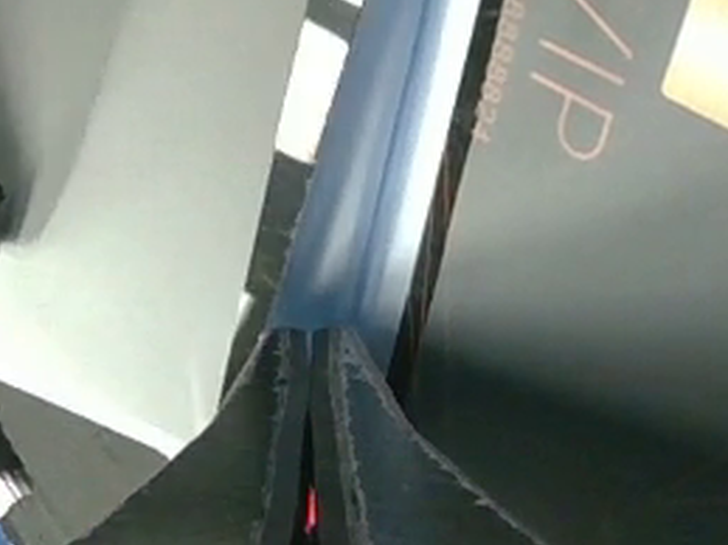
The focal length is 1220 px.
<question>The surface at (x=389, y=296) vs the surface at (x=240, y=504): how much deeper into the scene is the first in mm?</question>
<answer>47 mm</answer>
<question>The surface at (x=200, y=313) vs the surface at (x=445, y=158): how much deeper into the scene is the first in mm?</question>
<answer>20 mm</answer>
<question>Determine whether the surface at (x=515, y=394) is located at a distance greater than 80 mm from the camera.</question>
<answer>Yep</answer>
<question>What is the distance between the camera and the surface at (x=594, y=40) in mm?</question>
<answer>111 mm</answer>
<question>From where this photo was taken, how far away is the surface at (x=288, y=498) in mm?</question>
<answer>93 mm</answer>
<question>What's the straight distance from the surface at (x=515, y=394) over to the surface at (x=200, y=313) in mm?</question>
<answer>41 mm</answer>
